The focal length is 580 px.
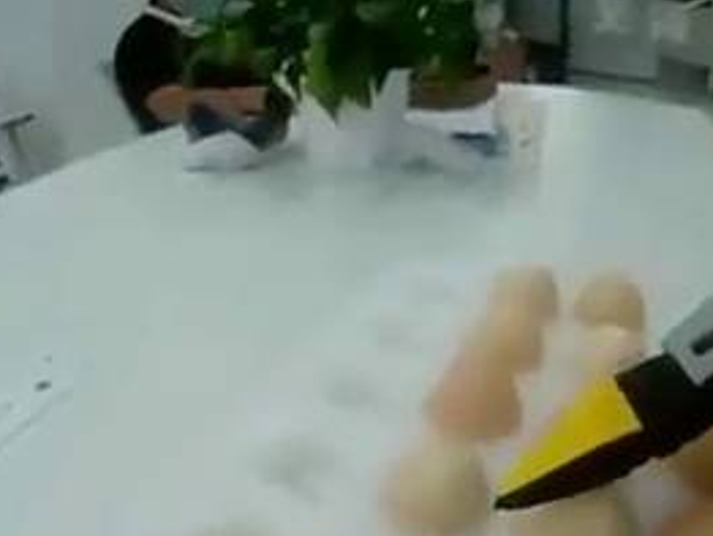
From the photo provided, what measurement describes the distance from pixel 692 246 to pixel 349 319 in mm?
378

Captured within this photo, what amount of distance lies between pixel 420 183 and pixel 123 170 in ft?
1.704

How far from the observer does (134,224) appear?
61.5 cm

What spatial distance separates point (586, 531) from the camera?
160mm

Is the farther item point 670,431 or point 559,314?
point 559,314

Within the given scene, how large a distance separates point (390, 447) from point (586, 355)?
0.105 m

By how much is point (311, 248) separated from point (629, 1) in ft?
20.256

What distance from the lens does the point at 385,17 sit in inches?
23.08

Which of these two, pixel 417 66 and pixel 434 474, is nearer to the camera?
pixel 434 474

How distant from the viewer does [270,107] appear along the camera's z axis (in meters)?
0.838

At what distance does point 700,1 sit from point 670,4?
0.346 m

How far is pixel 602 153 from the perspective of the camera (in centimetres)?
84.4

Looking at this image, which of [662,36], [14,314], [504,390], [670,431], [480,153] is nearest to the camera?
[670,431]

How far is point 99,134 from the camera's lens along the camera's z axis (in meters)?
2.935

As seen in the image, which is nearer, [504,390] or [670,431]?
[670,431]

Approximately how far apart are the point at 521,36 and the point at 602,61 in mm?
906

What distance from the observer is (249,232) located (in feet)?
1.815

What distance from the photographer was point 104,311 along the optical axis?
1.377ft

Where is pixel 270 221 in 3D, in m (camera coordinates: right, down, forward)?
(-0.086, -0.048, 0.581)

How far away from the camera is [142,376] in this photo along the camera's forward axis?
334 millimetres

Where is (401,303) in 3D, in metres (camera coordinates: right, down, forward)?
(0.026, 0.020, 0.334)

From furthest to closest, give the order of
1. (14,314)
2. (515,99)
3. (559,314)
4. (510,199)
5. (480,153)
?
(515,99)
(480,153)
(510,199)
(14,314)
(559,314)

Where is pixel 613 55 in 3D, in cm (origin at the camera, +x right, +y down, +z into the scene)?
(271.0, -234.0, 543.2)
